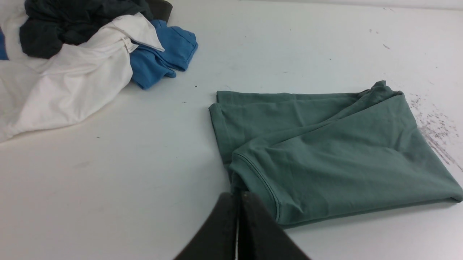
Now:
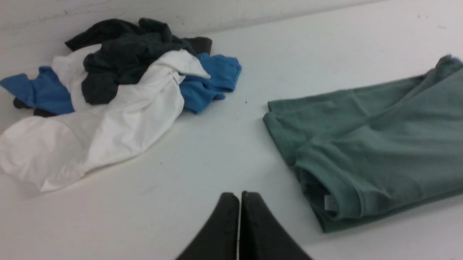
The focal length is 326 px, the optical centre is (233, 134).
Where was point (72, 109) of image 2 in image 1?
[5, 56]
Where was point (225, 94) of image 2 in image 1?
[176, 73]
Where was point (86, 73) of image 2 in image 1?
[26, 16]
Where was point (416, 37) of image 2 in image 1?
[363, 52]
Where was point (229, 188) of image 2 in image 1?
[164, 175]
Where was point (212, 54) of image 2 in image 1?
[169, 23]
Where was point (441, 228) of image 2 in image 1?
[336, 241]
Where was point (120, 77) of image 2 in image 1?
[66, 32]
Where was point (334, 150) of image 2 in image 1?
[266, 158]
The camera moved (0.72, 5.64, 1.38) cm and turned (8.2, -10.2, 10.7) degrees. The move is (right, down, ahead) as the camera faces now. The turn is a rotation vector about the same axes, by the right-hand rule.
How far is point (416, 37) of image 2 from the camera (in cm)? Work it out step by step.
Match in image 1: (363, 52)
Lens distortion: small
Corrected for the turn = (363, 52) rotated by (-8.2, 10.2, -10.7) degrees = (415, 66)
Parallax in y = 66 − 37 = 29 px
Pixels from centre = 66 − 134 = -68 px
Depth = (focal length × move down − pixels from centre × move ahead) / parallax = (326 × 5.64 − (-68) × 1.38) / 29 = (1838.64 − (-93.84)) / 29 = 1932.48 / 29 = 66.6 cm
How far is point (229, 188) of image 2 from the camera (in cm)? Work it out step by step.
Match in image 1: (164, 175)
Lens distortion: small
Corrected for the turn = (164, 175) rotated by (-8.2, 10.2, -10.7) degrees = (235, 229)
Parallax in y = 229 − 188 = 41 px
Pixels from centre = 229 − 134 = 95 px
Depth = (focal length × move down − pixels from centre × move ahead) / parallax = (326 × 5.64 − 95 × 1.38) / 41 = (1838.64 − 131.1) / 41 = 1707.54 / 41 = 41.6 cm
